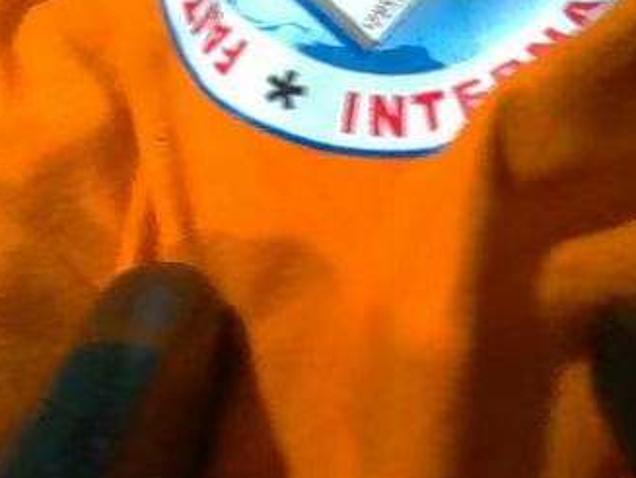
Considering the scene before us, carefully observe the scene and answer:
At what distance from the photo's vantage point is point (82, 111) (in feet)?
0.387

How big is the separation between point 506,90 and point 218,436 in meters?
0.055

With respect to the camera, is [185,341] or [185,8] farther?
[185,8]

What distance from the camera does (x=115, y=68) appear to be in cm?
12.1

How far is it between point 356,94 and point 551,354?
0.138ft

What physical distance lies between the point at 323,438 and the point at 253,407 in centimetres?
1.1

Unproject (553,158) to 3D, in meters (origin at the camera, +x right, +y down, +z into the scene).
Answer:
(0.029, -0.010, 0.095)

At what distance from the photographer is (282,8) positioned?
110 mm

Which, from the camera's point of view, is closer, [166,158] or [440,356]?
[440,356]

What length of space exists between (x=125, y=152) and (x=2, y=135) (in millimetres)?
17

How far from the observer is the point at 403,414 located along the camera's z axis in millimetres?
85

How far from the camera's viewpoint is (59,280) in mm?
106

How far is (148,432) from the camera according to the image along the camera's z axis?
0.232 ft

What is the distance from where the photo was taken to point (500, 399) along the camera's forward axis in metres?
0.089

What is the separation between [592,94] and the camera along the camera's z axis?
0.097 m

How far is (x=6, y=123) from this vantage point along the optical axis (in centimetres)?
11.7

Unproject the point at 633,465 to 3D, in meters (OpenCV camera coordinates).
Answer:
(0.036, 0.026, 0.086)

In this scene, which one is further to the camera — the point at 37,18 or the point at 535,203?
the point at 37,18

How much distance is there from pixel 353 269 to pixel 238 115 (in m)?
0.028

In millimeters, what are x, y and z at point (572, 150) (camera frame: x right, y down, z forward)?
(32, -11, 97)

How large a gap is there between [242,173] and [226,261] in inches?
0.48
